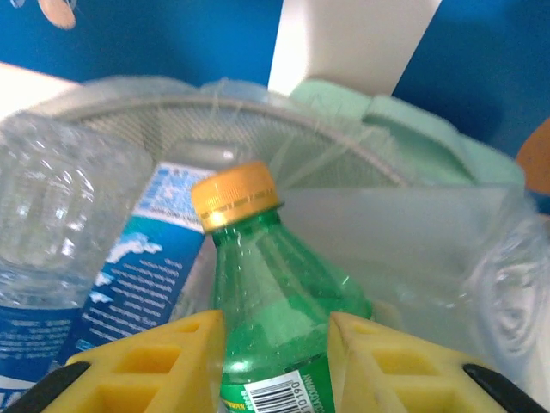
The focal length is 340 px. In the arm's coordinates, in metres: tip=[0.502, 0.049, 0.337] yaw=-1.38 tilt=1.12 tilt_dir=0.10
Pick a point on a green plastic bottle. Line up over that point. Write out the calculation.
Green plastic bottle: at (278, 292)
Spot straight below the gripper: (274, 333)
Error right in the image: about 0.000 m
Error up in the image: about 0.012 m
Image right, in the arm's axes = (cos(yaw), sin(yaw)) = (cos(-1.38), sin(-1.38)) = (0.190, -0.982)
Image up, in the arm's axes = (-sin(yaw), cos(yaw)) = (0.982, 0.190)
Move = error right * image right + error up * image up = 0.000 * (0.190, -0.982) + 0.012 * (0.982, 0.190) = (0.012, 0.002) m
New position = tip + move = (0.502, 0.049) + (0.012, 0.002) = (0.514, 0.051) m
Distance to move = sqrt(0.012^2 + 0.002^2) = 0.012 m
Lined up before the move (within 0.02 m)? 0.012 < 0.02, so yes
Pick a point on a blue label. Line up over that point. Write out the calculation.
Blue label: at (142, 277)
Spot straight below the gripper: (274, 333)
Error right in the image: about -0.048 m
Error up in the image: about 0.028 m
Image right, in the arm's axes = (cos(yaw), sin(yaw)) = (cos(-1.38), sin(-1.38)) = (0.190, -0.982)
Image up, in the arm's axes = (-sin(yaw), cos(yaw)) = (0.982, 0.190)
Move = error right * image right + error up * image up = -0.048 * (0.190, -0.982) + 0.028 * (0.982, 0.190) = (0.018, 0.052) m
New position = tip + move = (0.502, 0.049) + (0.018, 0.052) = (0.520, 0.101) m
Distance to move = sqrt(0.018^2 + 0.052^2) = 0.055 m
Lined up before the move (within 0.02 m)? 0.055 >= 0.02, so no
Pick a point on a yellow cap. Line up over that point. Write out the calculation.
Yellow cap: at (241, 191)
Spot straight below the gripper: (274, 333)
Error right in the image: about -0.013 m
Error up in the image: about 0.041 m
Image right, in the arm's axes = (cos(yaw), sin(yaw)) = (cos(-1.38), sin(-1.38)) = (0.190, -0.982)
Image up, in the arm's axes = (-sin(yaw), cos(yaw)) = (0.982, 0.190)
Move = error right * image right + error up * image up = -0.013 * (0.190, -0.982) + 0.041 * (0.982, 0.190) = (0.038, 0.021) m
New position = tip + move = (0.502, 0.049) + (0.038, 0.021) = (0.540, 0.070) m
Distance to move = sqrt(0.038^2 + 0.021^2) = 0.043 m
Lined up before the move (within 0.02 m)? 0.043 >= 0.02, so no
